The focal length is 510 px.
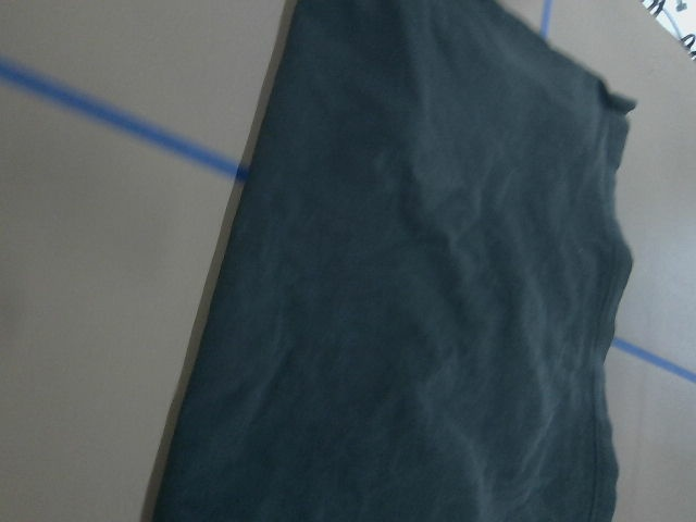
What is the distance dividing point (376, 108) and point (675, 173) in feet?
1.412

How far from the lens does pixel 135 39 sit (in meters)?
0.257

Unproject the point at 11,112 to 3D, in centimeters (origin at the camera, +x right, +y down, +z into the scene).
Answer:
(-15.0, -6.8, 22.4)

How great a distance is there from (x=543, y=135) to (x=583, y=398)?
0.225 meters

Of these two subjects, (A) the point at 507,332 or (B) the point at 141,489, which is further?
(A) the point at 507,332

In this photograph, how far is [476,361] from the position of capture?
359 mm

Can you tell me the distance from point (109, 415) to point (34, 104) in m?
0.147

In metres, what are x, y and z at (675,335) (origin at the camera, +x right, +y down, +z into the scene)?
(0.348, 0.076, 0.536)

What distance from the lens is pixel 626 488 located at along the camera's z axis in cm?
46.0

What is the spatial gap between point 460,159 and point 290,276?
0.165 meters

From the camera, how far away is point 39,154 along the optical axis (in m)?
0.229

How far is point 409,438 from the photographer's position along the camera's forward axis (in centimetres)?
32.0

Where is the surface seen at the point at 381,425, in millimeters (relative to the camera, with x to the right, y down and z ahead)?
(20, 99, 310)

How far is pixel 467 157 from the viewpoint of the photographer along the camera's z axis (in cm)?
37.3

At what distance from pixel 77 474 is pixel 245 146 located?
0.182 meters

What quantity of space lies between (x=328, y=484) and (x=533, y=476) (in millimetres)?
180

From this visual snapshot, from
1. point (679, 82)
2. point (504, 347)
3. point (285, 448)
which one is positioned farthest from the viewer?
point (679, 82)

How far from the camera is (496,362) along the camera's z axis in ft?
1.212

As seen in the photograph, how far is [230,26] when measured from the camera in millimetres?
287

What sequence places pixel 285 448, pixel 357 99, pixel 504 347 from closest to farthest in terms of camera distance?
pixel 285 448 < pixel 357 99 < pixel 504 347

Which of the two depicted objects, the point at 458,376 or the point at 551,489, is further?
the point at 551,489

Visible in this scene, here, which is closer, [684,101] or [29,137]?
[29,137]

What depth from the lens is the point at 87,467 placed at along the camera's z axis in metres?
0.227
